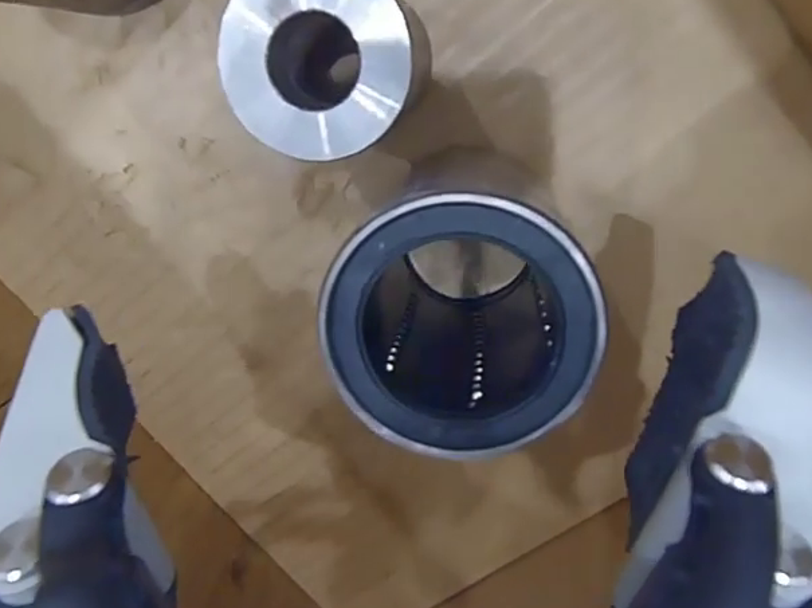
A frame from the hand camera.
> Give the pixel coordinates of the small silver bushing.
column 321, row 61
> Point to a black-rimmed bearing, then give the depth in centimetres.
column 465, row 325, 16.1 cm
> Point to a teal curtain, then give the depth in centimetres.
There isn't a teal curtain in this view.
